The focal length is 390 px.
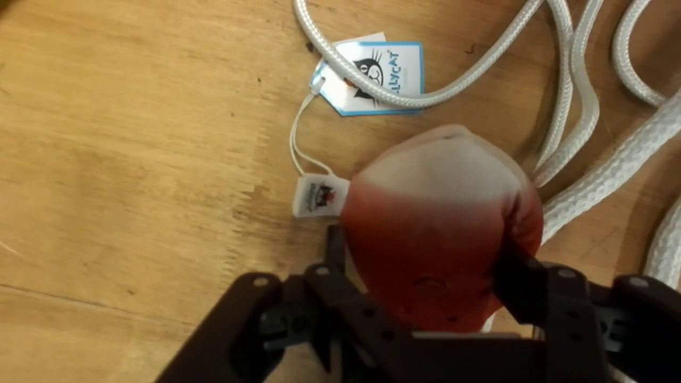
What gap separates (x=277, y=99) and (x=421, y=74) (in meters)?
0.068

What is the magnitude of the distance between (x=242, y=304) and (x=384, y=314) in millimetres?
38

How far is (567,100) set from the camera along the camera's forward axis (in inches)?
7.27

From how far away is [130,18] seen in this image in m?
0.177

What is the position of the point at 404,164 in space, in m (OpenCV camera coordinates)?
(0.023, -0.011, 0.148)

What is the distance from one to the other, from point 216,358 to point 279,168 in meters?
0.112

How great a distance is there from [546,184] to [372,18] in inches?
4.57

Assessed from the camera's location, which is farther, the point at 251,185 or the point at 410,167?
the point at 251,185

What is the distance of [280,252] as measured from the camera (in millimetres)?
189

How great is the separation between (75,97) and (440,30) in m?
0.172

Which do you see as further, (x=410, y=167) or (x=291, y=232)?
(x=291, y=232)

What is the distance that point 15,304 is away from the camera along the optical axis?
186mm

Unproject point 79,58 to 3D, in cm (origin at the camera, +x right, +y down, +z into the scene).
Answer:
(-12.0, -6.2, 17.8)

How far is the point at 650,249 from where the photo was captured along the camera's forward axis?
0.647ft

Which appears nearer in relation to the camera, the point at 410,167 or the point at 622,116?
the point at 410,167

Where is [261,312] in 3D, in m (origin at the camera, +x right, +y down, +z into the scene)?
(-0.021, 0.031, 0.103)

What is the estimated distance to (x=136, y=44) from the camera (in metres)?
0.178

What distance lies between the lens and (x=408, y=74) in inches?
7.17

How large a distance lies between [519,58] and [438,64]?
0.039m

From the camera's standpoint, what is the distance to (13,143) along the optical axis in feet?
0.588

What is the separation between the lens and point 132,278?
0.615ft
